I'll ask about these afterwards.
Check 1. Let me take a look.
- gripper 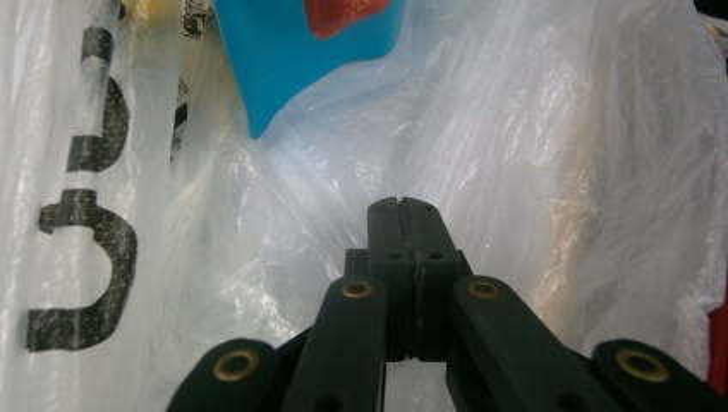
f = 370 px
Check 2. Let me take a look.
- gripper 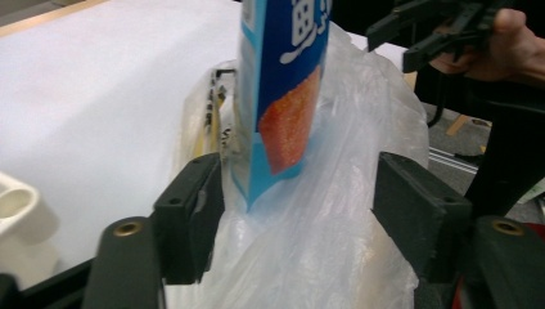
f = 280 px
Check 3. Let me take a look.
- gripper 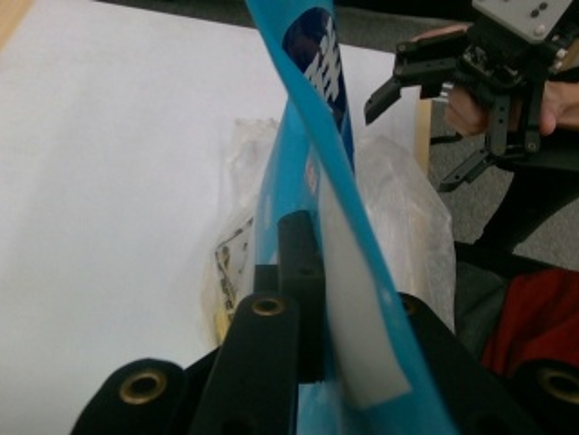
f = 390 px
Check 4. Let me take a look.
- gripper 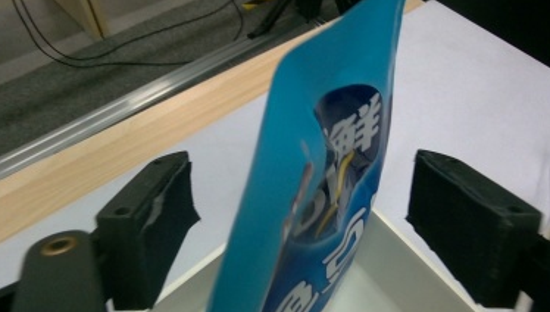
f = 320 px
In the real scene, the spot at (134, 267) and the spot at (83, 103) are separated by 131.9 centimetres, point to point.
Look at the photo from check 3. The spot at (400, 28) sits 152.6 centimetres from the camera.
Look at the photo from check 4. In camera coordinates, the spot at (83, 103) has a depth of 117.3 centimetres.
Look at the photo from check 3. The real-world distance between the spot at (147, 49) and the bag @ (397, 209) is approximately 35.3 centimetres.
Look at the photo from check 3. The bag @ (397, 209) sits 37.8 centimetres from the camera.
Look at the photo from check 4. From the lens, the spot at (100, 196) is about 31.1 centimetres away.
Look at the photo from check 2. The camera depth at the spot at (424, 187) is 7.8 centimetres.
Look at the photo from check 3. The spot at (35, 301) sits 34.1 centimetres from the camera.
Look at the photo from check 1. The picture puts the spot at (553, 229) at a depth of 12.3 centimetres.
